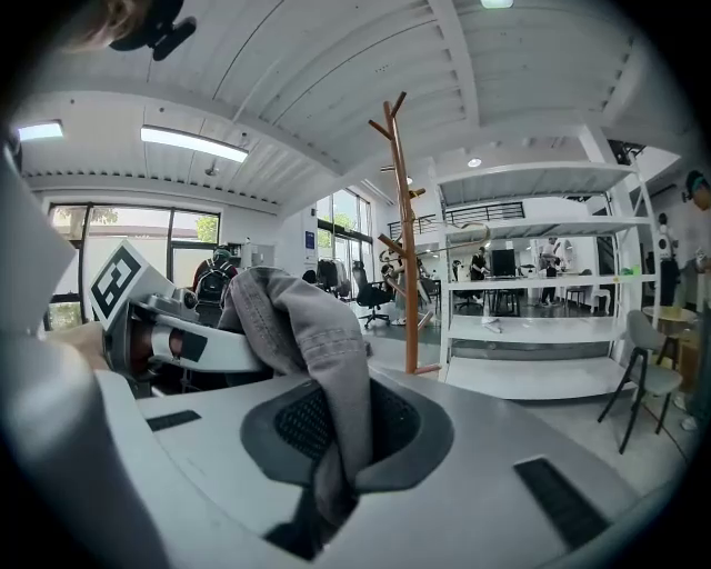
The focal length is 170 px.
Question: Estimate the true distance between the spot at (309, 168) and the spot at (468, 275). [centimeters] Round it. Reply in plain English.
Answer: Straight line: 266 centimetres.

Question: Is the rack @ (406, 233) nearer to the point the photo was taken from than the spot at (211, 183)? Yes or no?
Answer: yes

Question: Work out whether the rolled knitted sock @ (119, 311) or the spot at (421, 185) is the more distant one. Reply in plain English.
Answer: I can't answer that: there isn't a rolled knitted sock in the photo.

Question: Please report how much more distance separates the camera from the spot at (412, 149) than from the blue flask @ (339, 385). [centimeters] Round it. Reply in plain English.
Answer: I can't find the blue flask in this picture.

